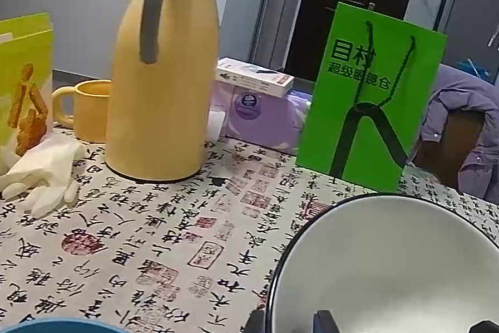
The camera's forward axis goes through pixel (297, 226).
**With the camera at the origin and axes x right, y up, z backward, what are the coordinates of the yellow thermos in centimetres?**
-15.3, 17.6, -45.9

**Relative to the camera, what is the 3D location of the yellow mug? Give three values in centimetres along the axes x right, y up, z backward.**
-32.5, 15.6, -57.9

